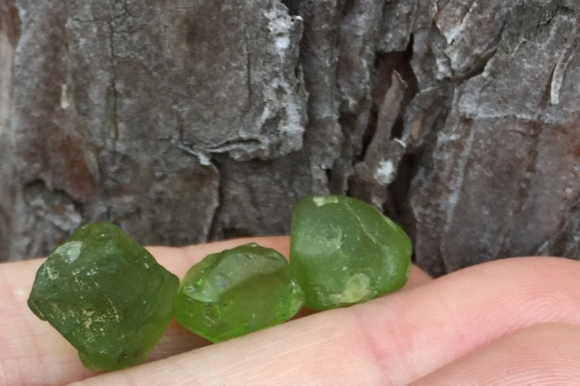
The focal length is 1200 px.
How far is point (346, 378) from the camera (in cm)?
11.7
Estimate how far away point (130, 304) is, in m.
0.121
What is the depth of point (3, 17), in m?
0.136
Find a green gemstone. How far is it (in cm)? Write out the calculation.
Pixel: (104, 295)
Opposite edges: (58, 246), (152, 347)
Apparent size = sqrt((152 - 58)**2 + (347 - 246)**2) = 138 px
Physical size ~ 1.4 cm
Depth = focal length * physical size / apparent size = 1200 * 1.4 / 138 = 12.2 cm
